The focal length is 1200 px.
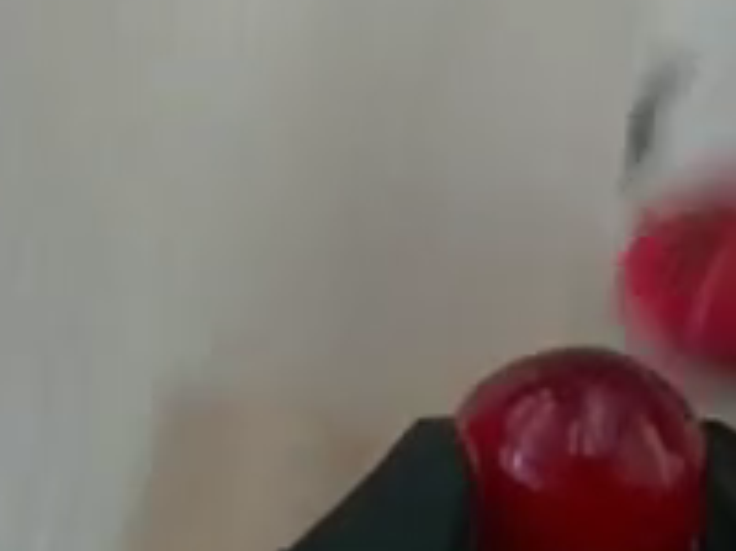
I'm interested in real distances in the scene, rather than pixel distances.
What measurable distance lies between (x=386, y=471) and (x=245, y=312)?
6.8 cm

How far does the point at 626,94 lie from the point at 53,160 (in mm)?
76

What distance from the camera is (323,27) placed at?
0.521ft

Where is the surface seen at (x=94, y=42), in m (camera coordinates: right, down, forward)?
(-0.036, -0.031, 0.160)

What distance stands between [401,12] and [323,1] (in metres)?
0.01

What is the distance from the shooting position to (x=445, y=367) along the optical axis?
156 millimetres

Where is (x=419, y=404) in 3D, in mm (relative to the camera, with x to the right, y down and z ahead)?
(7, 17, 157)

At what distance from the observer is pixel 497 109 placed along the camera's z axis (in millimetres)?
158

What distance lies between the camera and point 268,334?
0.16 metres

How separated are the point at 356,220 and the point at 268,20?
0.03m

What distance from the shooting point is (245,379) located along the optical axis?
6.20 inches

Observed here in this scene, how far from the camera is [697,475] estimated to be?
0.307 feet

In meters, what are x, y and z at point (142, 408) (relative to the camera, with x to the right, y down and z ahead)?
(-0.029, 0.017, 0.158)

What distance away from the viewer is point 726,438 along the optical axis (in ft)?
0.33

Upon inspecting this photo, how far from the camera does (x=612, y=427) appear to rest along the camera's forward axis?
0.10 meters

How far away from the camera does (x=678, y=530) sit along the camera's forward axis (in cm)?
9.4
